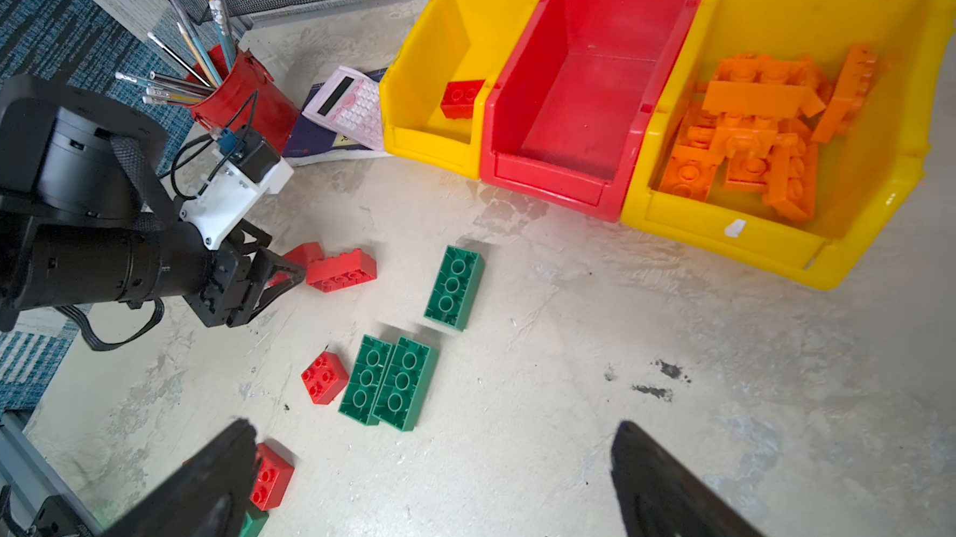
1. Given the orange bricks, is the red bin seen at (582, 109) left or right of it in the image?
Left
2. Will the fingertips go beyond the orange bricks if the gripper is pushed forward 0.3 m?
Yes
3. The red bin seen at (582, 109) doesn't move, so does the orange bricks have to travel farther from the camera or closer to the camera to get to it?
Farther
